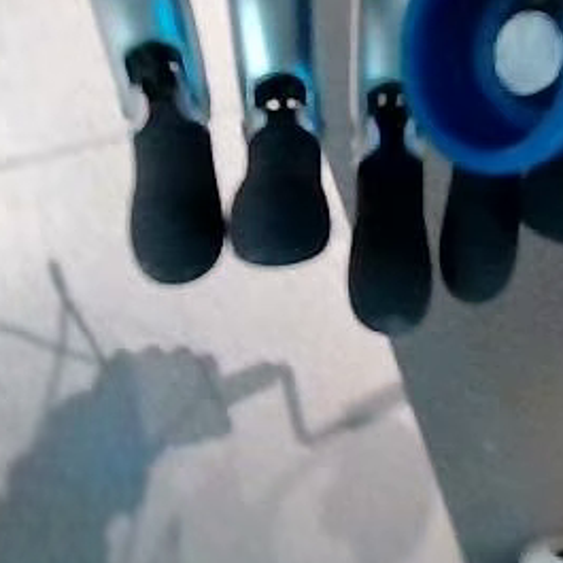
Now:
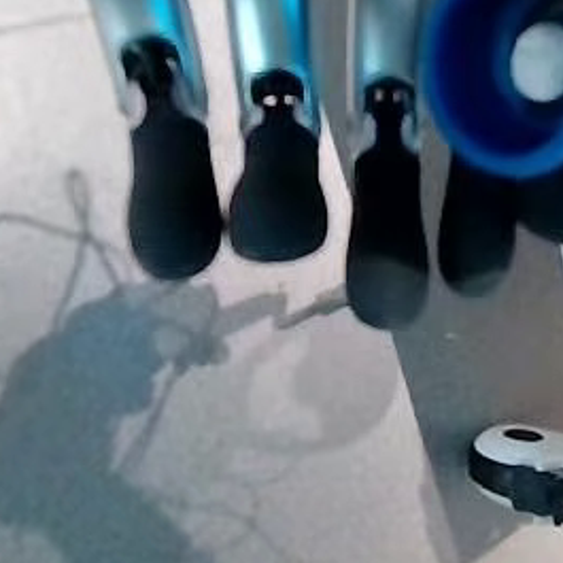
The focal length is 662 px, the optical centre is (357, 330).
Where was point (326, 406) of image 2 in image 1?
[359, 535]
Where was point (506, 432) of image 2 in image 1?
[557, 553]
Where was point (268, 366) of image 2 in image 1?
[295, 495]
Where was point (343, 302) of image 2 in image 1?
[373, 419]
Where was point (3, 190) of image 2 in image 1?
[17, 324]
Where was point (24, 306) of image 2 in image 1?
[36, 447]
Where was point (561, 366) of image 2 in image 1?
out of view
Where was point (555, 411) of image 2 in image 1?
out of view
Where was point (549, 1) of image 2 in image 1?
on the gripper
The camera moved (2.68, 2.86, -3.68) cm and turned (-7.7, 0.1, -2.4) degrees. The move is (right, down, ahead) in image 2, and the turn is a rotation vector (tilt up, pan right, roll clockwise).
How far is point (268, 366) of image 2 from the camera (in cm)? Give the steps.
In image 1: (295, 495)
Lens distortion: small
Corrected for the turn = (295, 495) rotated by (7.7, -0.1, 2.4) degrees = (290, 400)
Parallax in y = 400 − 366 = 34 px
Pixels from centre = 400 − 330 = 70 px
Depth = (focal length × move down − pixels from centre × move ahead) / parallax = (662 × 2.86 − 70 × (-3.68)) / 34 = (1893.32 − (-257.6)) / 34 = 2150.92 / 34 = 63.3 cm
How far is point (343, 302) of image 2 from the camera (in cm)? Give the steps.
In image 1: (373, 419)
Lens distortion: small
Corrected for the turn = (373, 419) rotated by (7.7, -0.1, 2.4) degrees = (370, 330)
Parallax in y = 330 − 302 = 28 px
Pixels from centre = 330 − 330 = 0 px
Depth = (focal length × move down − pixels from centre × move ahead) / parallax = (662 × 2.86 − 0 × (-3.68)) / 28 = (1893.32 − 0) / 28 = 1893.32 / 28 = 67.6 cm
